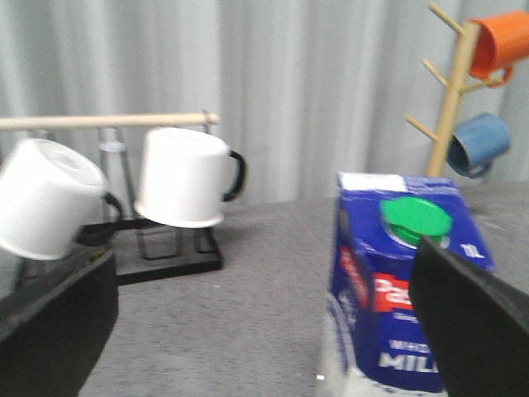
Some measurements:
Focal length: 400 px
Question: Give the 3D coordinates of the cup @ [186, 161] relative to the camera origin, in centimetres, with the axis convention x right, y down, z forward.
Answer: (-7.9, -1.9, 40.8)

